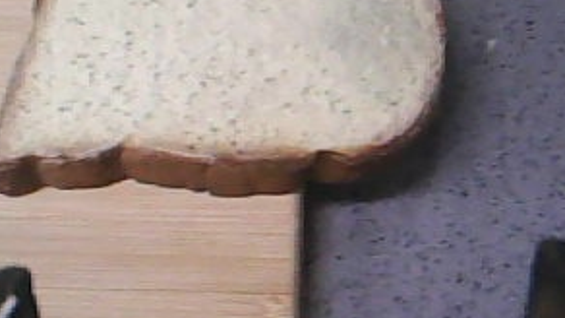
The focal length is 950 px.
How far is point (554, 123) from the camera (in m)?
0.321
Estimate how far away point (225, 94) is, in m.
0.297
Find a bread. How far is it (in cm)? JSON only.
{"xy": [229, 57], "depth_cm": 30.6}
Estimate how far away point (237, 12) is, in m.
0.317
